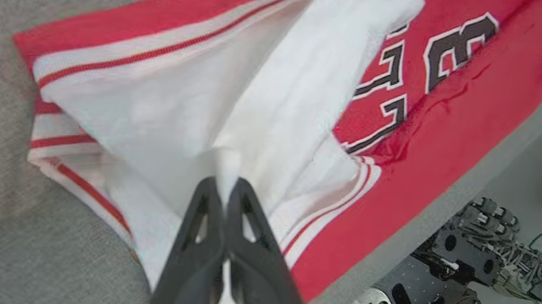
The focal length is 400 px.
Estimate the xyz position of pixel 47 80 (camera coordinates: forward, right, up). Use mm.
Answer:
(153, -90, 28)

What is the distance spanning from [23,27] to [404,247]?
28.3 cm

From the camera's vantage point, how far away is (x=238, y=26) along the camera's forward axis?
188mm

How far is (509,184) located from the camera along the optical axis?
3.076 feet

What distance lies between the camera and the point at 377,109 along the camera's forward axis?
0.248 metres

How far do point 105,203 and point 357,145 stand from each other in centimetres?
14.5

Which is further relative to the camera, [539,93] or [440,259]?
[440,259]

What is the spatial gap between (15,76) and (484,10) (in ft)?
0.947

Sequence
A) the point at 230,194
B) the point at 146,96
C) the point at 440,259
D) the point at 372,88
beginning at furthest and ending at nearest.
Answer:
the point at 440,259 → the point at 372,88 → the point at 146,96 → the point at 230,194

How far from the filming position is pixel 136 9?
0.173 metres

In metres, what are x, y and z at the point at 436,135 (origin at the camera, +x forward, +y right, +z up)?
(0.270, 0.106, 0.011)

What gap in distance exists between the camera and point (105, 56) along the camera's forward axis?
0.533 feet

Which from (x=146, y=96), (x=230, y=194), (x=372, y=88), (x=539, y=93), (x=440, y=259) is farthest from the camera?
(x=440, y=259)

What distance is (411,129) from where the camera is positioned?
0.844 feet

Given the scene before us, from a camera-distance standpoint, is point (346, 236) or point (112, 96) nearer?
point (112, 96)

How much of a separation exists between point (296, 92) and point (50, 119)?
0.106 m

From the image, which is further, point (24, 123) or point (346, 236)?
point (346, 236)

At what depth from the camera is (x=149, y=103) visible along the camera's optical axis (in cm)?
14.6

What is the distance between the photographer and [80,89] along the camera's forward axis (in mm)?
154

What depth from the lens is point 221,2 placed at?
0.617ft

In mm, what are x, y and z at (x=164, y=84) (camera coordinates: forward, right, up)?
(152, -41, 26)

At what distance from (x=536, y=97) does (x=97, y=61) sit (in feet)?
1.073

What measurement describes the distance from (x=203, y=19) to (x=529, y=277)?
0.903 metres
